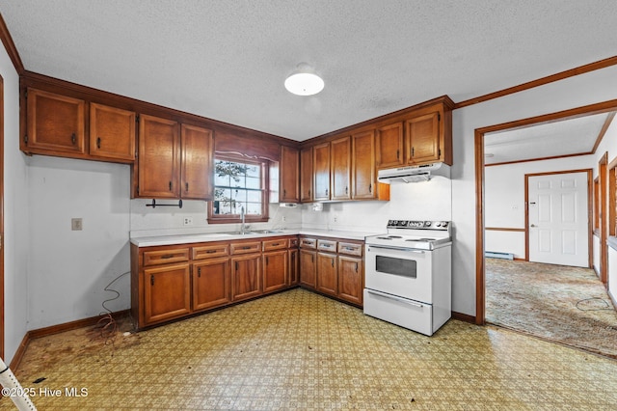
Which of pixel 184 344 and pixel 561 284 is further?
pixel 561 284

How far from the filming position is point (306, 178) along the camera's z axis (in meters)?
4.73

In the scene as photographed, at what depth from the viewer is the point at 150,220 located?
3.44m

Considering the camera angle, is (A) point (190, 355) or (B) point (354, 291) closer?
(A) point (190, 355)

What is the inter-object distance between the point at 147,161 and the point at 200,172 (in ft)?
2.00

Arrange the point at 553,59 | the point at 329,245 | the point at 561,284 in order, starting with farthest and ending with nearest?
the point at 561,284, the point at 329,245, the point at 553,59

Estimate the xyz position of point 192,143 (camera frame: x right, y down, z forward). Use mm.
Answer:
(-1483, -794, 3523)

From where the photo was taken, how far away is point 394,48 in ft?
6.94

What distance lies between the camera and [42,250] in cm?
277

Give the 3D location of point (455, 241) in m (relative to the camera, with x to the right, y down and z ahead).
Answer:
(1.69, 0.42, 3.18)

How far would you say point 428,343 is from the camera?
2576 millimetres

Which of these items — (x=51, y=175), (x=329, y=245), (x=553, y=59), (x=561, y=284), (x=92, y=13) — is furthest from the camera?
(x=561, y=284)

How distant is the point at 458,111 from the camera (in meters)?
3.17

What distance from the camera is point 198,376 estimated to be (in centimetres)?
209

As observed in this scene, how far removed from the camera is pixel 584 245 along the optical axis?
19.0 ft

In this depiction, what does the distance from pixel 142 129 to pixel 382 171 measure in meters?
2.87

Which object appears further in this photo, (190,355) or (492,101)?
(492,101)

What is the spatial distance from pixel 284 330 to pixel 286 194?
2298 mm

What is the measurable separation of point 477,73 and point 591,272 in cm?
551

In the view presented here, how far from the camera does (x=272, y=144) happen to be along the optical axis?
4465 millimetres

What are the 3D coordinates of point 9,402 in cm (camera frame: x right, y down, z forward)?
(-192, 126, 177)

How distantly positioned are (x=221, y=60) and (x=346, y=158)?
89.4 inches

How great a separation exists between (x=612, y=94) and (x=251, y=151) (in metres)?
3.89
